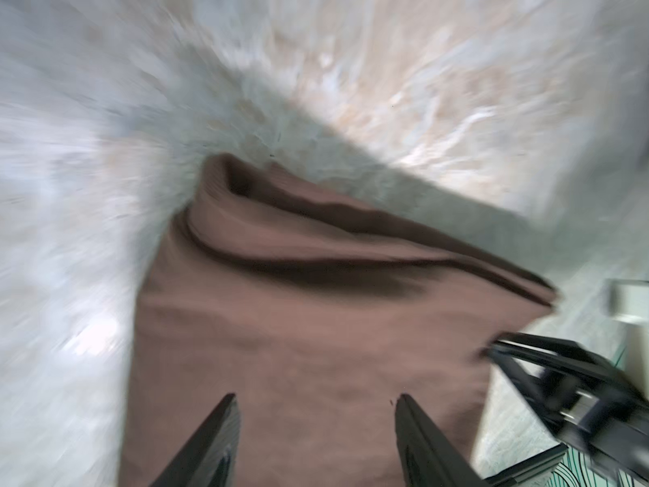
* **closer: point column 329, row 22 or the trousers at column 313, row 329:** point column 329, row 22
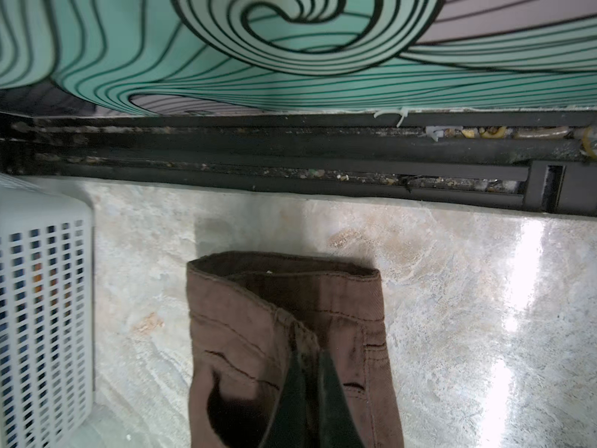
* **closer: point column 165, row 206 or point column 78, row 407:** point column 165, row 206
